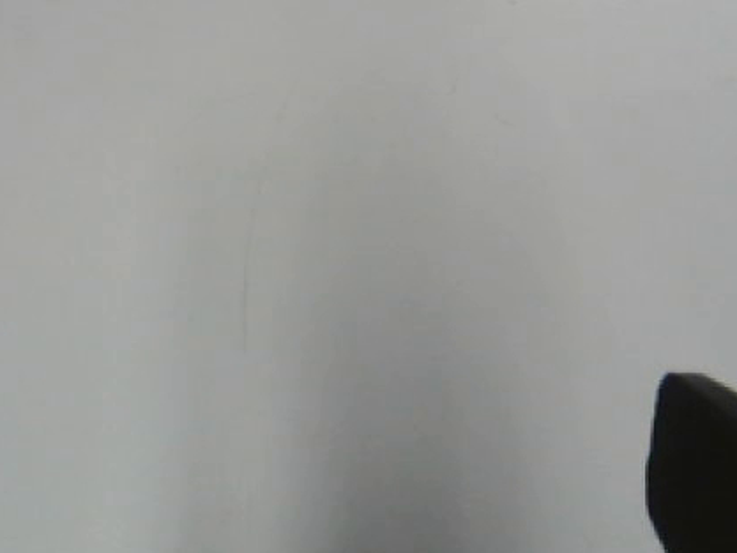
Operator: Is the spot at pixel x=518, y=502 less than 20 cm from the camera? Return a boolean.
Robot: False
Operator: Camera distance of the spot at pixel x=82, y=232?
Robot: Approximately 37.2 cm.
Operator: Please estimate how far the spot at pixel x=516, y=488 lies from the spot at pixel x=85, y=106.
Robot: Estimated: 25.1 cm.
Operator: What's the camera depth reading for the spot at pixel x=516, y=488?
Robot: Around 35.5 cm.
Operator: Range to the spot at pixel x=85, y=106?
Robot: Depth: 39.3 cm.
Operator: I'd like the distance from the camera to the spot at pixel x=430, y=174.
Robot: Roughly 39.9 cm from the viewpoint.
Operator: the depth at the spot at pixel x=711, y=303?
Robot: Around 39.1 cm.
